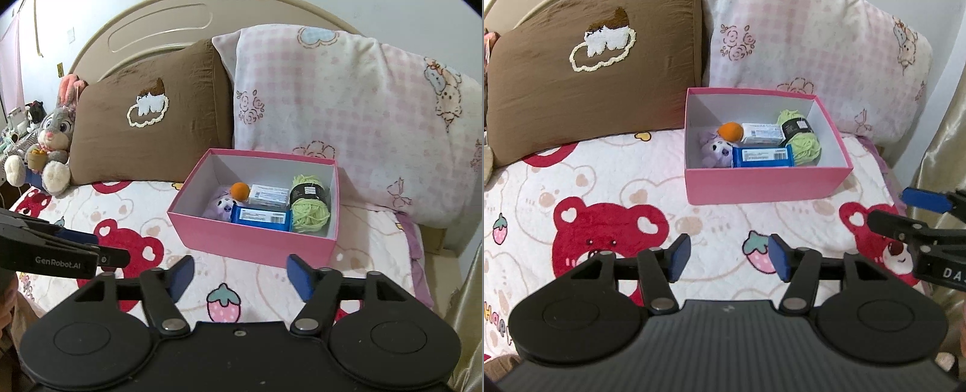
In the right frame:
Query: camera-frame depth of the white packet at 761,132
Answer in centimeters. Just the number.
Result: 43.0
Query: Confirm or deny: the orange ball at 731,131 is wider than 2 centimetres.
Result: Yes
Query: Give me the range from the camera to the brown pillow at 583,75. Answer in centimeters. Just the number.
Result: 34.0
